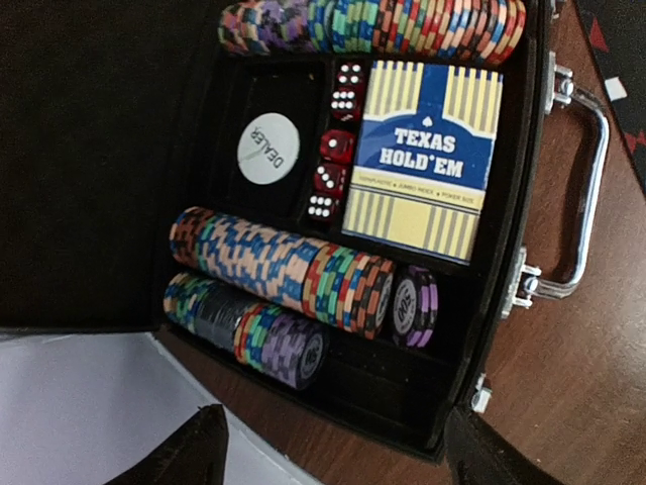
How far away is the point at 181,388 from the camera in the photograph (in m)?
0.320

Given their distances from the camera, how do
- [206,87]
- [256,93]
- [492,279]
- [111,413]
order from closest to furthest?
[492,279], [206,87], [256,93], [111,413]

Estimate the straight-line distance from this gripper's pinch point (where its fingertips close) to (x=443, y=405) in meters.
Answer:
0.073

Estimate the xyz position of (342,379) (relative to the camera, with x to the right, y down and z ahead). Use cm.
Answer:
(0.6, 7.4, 18.9)

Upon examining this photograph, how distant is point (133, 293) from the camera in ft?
0.702

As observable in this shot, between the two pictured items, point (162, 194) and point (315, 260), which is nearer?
point (315, 260)

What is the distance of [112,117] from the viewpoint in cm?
17.6

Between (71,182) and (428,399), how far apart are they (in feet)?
0.804

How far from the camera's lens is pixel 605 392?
13.5 centimetres

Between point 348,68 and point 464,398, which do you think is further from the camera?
point 348,68

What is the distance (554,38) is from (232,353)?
0.260 metres

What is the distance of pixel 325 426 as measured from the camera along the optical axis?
212mm

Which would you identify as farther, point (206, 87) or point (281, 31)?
point (206, 87)

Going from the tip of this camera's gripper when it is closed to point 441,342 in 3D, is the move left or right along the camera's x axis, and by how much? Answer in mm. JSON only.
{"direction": "right", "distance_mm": 52}

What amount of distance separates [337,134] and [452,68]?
6.9cm

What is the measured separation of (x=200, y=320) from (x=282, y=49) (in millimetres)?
171

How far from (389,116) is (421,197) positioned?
0.042 m

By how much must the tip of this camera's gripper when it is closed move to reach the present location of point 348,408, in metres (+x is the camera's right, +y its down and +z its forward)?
(0.008, 0.034, 0.081)

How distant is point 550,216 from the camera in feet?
0.485

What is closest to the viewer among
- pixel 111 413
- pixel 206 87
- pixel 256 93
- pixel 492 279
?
pixel 492 279

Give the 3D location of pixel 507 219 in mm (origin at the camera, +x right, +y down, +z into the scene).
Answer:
(70, -13, 124)

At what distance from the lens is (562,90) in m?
0.119

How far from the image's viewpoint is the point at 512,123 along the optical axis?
5.03 inches

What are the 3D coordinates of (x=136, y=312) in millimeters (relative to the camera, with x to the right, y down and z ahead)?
(-143, 44, 217)

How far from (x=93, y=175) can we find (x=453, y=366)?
23.7 cm

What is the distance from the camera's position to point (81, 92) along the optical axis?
156mm

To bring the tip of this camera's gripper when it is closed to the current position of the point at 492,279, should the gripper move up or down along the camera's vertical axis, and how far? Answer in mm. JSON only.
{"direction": "up", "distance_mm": 41}
